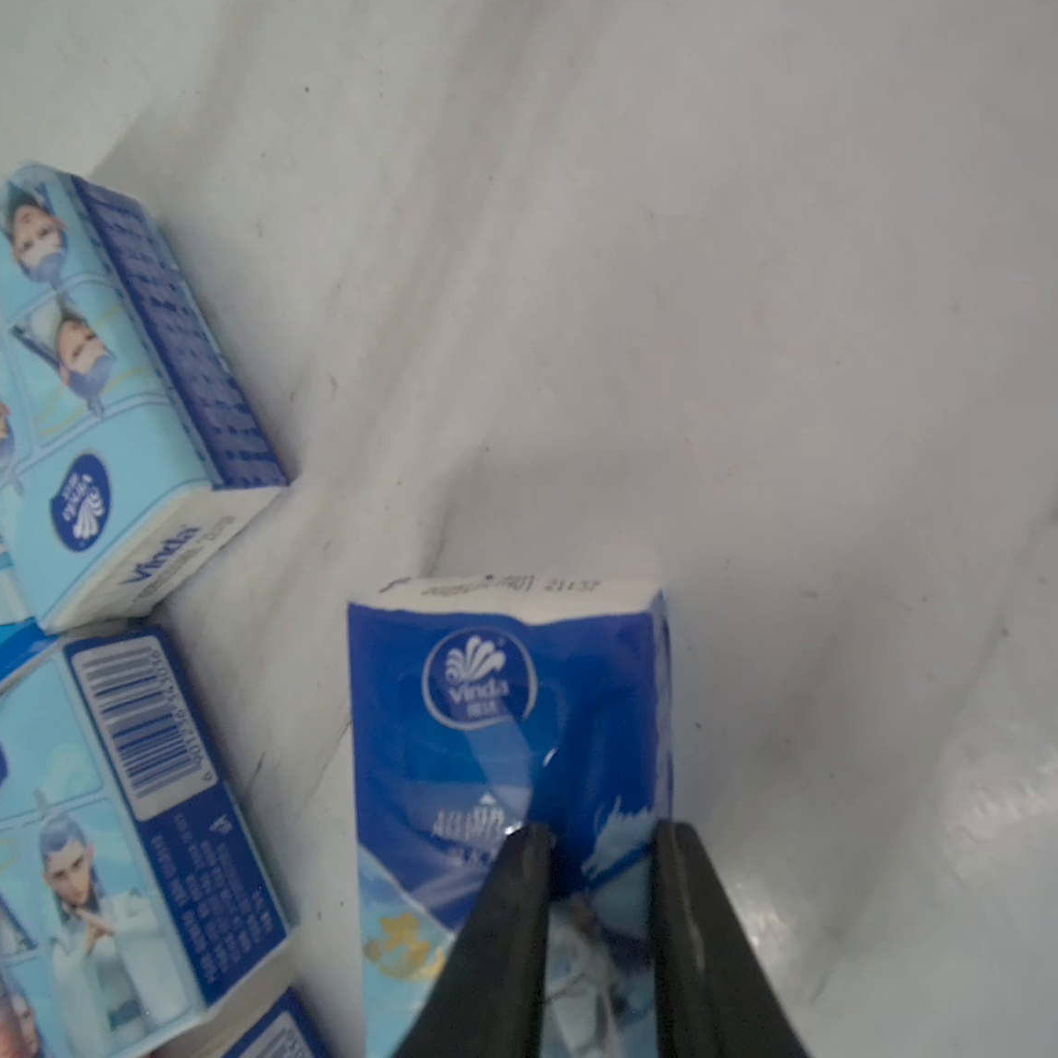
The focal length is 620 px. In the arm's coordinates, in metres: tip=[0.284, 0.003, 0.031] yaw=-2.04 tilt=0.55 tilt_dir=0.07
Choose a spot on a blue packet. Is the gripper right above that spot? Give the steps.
Blue packet: pixel (506, 674)
Going straight down, the gripper lands at: (602, 859)
Offset right in the picture ≈ -0.008 m
Offset up in the picture ≈ 0.029 m
Picture right, in the arm's axes = (cos(yaw), sin(yaw)) = (cos(-2.04), sin(-2.04)) = (-0.452, -0.892)
Picture up, in the arm's axes = (-sin(yaw), cos(yaw)) = (0.892, -0.452)
Move = offset right × picture right + offset up × picture up = -0.008 × (-0.452, -0.892) + 0.029 × (0.892, -0.452) = (0.029, -0.006) m
New position = tip + move = (0.284, 0.003) + (0.029, -0.006) = (0.313, -0.003) m
Length of the move = √(0.029² + (-0.006)²) = 0.030 m
Lined up (within 0.02 m)? 0.030 ≥ 0.02, so no
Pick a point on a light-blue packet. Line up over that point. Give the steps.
Light-blue packet: pixel (90, 391)
Going straight down, the gripper lands at: (602, 859)
Offset right in the picture ≈ -0.097 m
Offset up in the picture ≈ 0.071 m
Picture right, in the arm's axes = (cos(yaw), sin(yaw)) = (cos(-2.04), sin(-2.04)) = (-0.452, -0.892)
Picture up, in the arm's axes = (-sin(yaw), cos(yaw)) = (0.892, -0.452)
Move = offset right × picture right + offset up × picture up = -0.097 × (-0.452, -0.892) + 0.071 × (0.892, -0.452) = (0.107, 0.054) m
New position = tip + move = (0.284, 0.003) + (0.107, 0.054) = (0.391, 0.057) m
Length of the move = √(0.107² + 0.054²) = 0.120 m
Lined up to begin with (within 0.02 m)? 0.120 ≥ 0.02, so no
